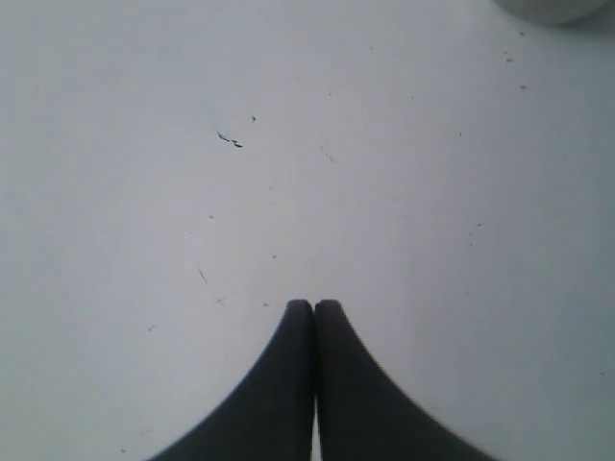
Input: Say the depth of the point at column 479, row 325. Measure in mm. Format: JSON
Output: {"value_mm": 219}
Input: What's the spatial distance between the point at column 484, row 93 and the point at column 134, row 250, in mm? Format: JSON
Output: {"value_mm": 191}
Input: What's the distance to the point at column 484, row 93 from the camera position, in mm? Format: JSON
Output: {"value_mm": 235}
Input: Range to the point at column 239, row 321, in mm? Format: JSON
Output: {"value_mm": 229}
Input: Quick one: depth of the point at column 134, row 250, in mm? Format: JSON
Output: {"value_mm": 239}
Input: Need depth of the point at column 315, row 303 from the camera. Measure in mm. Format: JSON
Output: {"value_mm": 227}
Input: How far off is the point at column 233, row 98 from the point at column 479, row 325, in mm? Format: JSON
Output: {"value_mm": 164}
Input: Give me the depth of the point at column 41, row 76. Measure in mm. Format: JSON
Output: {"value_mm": 257}
